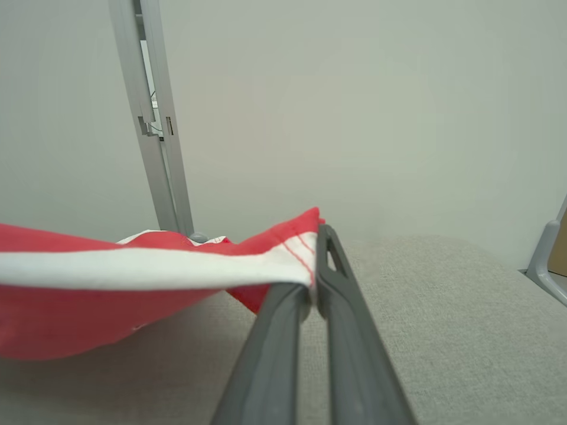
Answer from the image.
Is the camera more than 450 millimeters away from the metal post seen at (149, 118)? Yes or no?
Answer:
yes
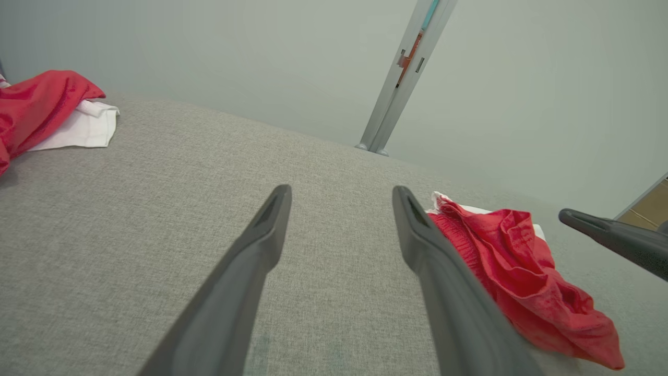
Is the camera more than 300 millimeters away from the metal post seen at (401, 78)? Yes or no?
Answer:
yes
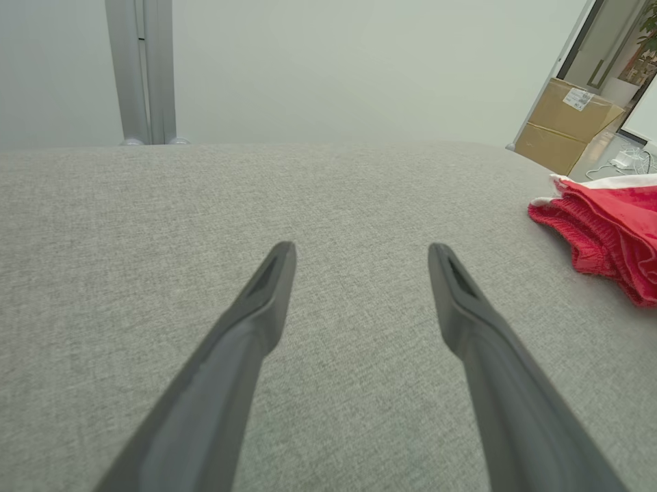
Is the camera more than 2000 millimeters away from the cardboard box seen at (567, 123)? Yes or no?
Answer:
no
